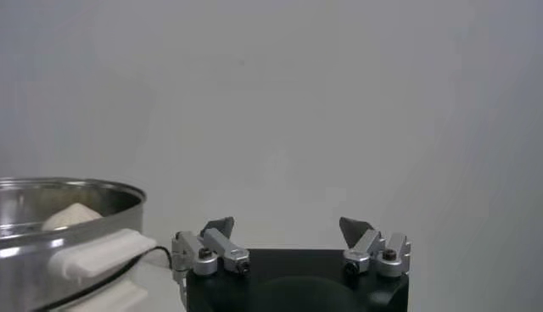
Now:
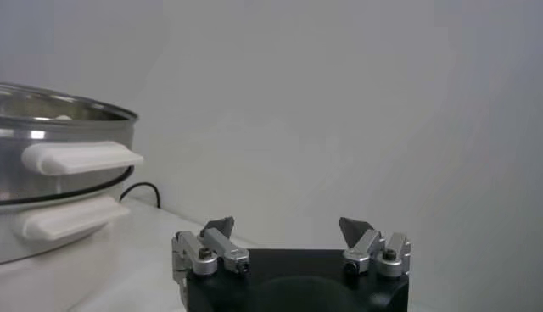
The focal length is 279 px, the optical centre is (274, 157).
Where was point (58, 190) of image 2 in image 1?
[79, 286]
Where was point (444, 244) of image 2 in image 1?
[456, 270]
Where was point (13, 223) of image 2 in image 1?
out of view
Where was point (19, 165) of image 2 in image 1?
[46, 275]
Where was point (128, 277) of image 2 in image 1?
out of view
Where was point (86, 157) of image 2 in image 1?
[104, 255]
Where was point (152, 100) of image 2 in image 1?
[154, 165]
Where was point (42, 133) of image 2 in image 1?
[62, 240]
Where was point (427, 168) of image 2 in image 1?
[424, 198]
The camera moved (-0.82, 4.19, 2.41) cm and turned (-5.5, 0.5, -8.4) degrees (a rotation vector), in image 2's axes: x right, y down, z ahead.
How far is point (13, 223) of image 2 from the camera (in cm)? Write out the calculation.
Same point in image 1: out of view, so can't triangulate
Depth by eye ≈ 22.8 cm
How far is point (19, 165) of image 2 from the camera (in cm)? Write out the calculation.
Same point in image 1: (46, 275)
Lens distortion: small
With the camera's turn undone = (46, 275) rotated by (5.5, -0.5, 8.4) degrees = (36, 212)
Parallax in y = 212 - 165 = 47 px
Pixels from centre = 212 - 157 = 55 px
Depth = (focal length · move down - pixels from centre · move ahead) / parallax = (279 · 4.19 - 55 · 2.41) / 47 = (1169.01 - 132.55) / 47 = 1036.46 / 47 = 22.1 cm
